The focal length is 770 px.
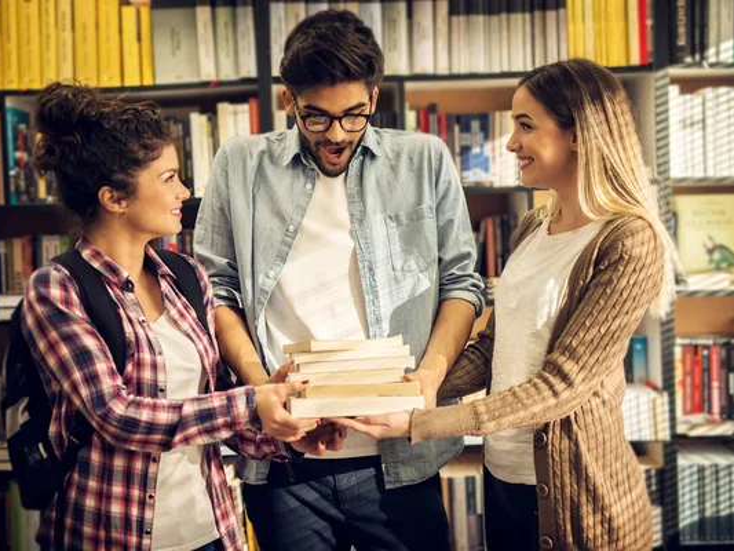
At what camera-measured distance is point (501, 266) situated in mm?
2696

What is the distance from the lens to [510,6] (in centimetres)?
256

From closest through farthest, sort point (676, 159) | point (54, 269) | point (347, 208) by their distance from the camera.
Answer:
point (54, 269) → point (347, 208) → point (676, 159)

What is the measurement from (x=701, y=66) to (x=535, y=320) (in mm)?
1643

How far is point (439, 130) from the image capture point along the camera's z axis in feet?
8.65

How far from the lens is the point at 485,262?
8.88 feet

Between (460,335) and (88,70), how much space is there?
1.76 metres

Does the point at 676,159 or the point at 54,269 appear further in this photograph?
the point at 676,159

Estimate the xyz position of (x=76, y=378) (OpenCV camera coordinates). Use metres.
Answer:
(-0.44, 0.16, 1.15)

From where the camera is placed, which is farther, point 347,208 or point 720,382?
point 720,382

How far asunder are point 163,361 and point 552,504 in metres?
0.69

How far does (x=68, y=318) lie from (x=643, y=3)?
7.13 feet

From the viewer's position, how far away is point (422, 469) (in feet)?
4.69

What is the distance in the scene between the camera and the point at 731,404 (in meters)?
2.73

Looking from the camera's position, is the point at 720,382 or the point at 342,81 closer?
the point at 342,81

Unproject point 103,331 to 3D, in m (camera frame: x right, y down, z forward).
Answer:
(-0.41, 0.09, 1.19)

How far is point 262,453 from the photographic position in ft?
4.54

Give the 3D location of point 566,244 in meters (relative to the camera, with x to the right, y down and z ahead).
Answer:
(0.36, -0.06, 1.38)

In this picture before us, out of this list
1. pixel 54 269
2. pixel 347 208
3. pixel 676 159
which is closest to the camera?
pixel 54 269

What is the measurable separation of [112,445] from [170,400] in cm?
12

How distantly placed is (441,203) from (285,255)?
323 mm

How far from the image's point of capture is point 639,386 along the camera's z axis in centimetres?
273

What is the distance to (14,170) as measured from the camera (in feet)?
8.56
